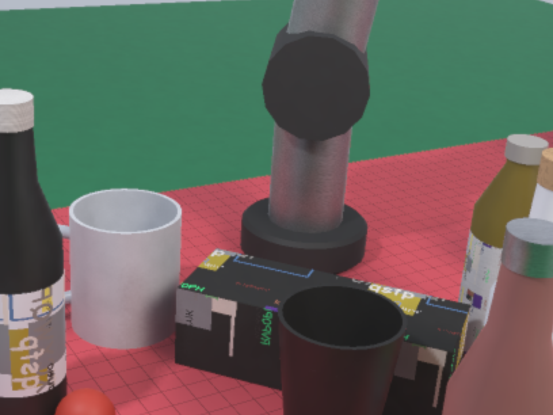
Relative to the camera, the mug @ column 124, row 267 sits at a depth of 73.0 centimeters.
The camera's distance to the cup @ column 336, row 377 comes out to 58.8 centimeters.
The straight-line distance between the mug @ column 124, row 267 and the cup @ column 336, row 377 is 21.6 centimeters.
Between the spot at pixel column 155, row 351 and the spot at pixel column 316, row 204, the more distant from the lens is the spot at pixel column 316, row 204.
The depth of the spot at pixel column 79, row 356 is 74.5 centimeters.
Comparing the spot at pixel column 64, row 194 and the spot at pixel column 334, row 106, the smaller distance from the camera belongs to the spot at pixel column 334, row 106.
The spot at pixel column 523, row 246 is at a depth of 43.7 centimeters.
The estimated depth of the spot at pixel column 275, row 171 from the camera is 89.3 centimeters.
